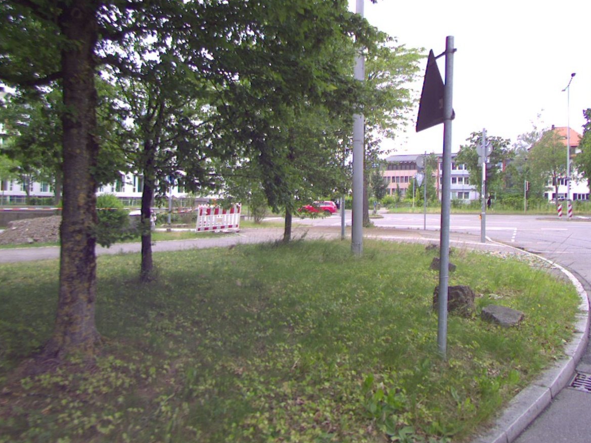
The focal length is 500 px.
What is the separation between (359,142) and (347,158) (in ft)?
3.46

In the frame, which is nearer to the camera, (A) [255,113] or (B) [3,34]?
(B) [3,34]

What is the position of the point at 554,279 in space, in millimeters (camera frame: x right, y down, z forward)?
(4616, 984, 9086)

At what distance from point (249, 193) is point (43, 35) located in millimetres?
4650

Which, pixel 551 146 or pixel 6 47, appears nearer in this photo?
pixel 6 47

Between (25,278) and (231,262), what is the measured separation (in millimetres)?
3732

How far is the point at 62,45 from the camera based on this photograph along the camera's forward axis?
3.62 meters

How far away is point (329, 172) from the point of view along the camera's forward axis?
11102 mm

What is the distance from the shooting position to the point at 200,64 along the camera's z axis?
16.8ft

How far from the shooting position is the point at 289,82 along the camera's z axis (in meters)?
4.94

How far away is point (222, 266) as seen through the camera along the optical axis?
32.0 feet

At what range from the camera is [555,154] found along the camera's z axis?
5044cm

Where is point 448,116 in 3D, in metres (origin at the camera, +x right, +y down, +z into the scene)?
(1.35, -0.90, 4.41)

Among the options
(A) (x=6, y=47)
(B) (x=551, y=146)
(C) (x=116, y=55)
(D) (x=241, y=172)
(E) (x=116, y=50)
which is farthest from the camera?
(B) (x=551, y=146)

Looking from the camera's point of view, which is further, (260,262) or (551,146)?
(551,146)

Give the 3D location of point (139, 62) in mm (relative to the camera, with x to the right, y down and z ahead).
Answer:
(-1301, -1281, 4101)

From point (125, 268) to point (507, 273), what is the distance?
686 centimetres

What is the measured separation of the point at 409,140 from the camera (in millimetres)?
25519

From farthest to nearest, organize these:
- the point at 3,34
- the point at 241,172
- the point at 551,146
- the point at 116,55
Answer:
1. the point at 551,146
2. the point at 241,172
3. the point at 116,55
4. the point at 3,34

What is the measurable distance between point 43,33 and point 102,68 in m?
0.92

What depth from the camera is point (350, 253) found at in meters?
10.8

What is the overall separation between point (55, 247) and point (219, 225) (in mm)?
6282

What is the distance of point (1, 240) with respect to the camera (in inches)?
584
